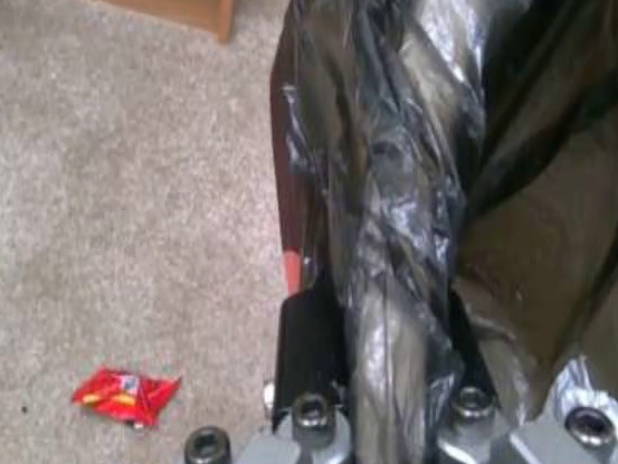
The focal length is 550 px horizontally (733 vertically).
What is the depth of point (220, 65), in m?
0.675
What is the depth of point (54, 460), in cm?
41.3
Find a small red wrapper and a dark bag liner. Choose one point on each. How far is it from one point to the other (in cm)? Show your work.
Small red wrapper: at (126, 394), depth: about 43.6 cm
Dark bag liner: at (389, 299), depth: about 11.0 cm
Offset across the image: about 17.9 cm
Depth offset = 43.6 - 11.0 = 32.6 cm
Distance = sqrt(offset across the image^2 + depth offset^2) = sqrt(17.9^2 + 32.6^2) = 37.2 cm
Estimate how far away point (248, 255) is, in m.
0.546
